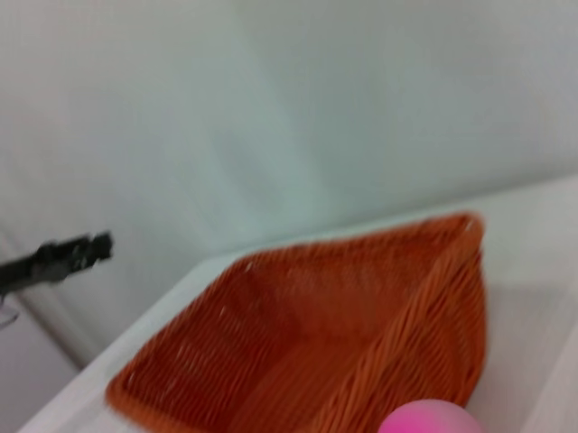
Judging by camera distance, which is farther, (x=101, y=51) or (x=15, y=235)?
(x=15, y=235)

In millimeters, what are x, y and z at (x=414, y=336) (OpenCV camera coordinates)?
(59, 60, 274)

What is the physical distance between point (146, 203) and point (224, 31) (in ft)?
1.405

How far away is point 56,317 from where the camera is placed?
166.2 centimetres

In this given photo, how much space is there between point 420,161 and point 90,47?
0.530 m

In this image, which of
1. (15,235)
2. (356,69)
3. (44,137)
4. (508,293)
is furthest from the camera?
(15,235)

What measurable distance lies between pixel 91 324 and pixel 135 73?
0.942 meters

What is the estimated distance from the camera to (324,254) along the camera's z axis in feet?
1.445

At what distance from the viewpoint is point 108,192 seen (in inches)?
41.20

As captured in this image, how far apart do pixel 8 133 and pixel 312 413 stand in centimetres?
99.9

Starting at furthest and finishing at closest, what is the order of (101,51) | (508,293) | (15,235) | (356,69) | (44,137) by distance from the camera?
(15,235), (44,137), (101,51), (356,69), (508,293)

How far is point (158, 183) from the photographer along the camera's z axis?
93.3 cm

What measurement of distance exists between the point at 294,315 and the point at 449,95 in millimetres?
264

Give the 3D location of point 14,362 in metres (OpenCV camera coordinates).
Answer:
(-0.783, 0.404, 1.544)

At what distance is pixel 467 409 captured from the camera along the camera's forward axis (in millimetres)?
331

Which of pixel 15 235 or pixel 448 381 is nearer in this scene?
pixel 448 381

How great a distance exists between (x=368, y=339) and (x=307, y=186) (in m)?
0.327

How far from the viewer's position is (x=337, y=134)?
2.137 feet

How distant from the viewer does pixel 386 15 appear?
53.1cm

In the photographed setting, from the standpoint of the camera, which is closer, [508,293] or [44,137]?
[508,293]

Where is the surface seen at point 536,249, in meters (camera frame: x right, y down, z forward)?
(0.190, 0.025, 0.434)

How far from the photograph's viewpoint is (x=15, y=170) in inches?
48.33

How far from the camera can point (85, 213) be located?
3.780 ft
